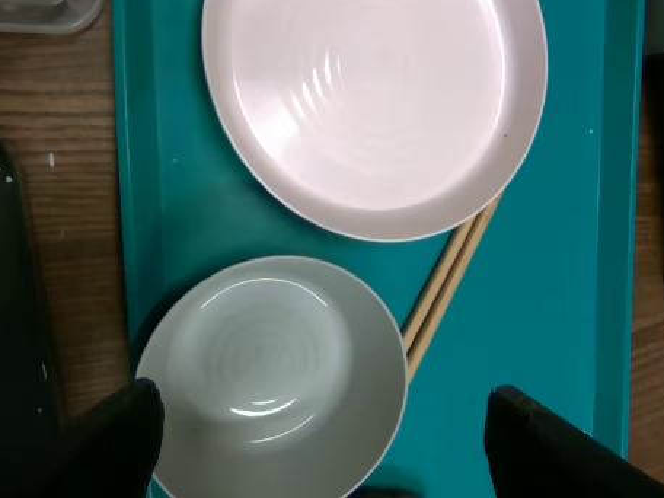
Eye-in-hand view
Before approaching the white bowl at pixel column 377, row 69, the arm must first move 28 mm to the right and 42 mm up.
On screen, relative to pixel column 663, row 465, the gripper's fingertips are higher.
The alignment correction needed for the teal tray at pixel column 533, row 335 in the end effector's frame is 132 mm to the right and 115 mm down.
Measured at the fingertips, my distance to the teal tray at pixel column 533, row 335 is 244 mm.
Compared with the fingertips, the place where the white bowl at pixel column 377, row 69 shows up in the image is higher.
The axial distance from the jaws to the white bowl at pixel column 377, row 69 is 192 mm.
